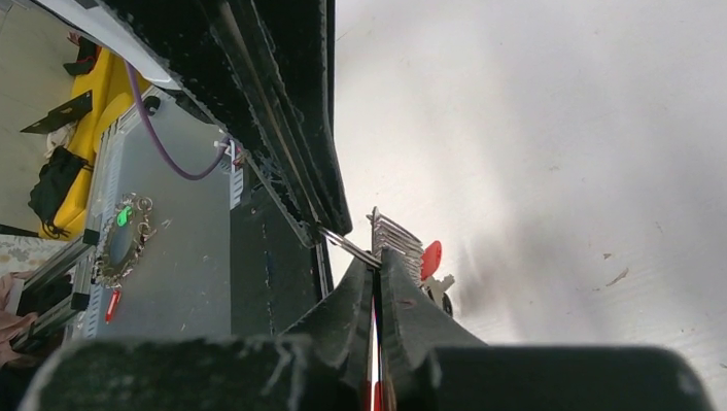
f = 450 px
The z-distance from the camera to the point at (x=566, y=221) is 0.32 m.
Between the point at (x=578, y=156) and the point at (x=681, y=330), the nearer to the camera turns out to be the point at (x=681, y=330).
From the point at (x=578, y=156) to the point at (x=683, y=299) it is 0.12 m.
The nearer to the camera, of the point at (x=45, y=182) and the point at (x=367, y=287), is the point at (x=367, y=287).
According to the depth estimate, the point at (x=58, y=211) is 2.28 m from the camera.
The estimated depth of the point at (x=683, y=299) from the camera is 0.26 m.
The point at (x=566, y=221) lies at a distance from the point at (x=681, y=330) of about 0.10 m.
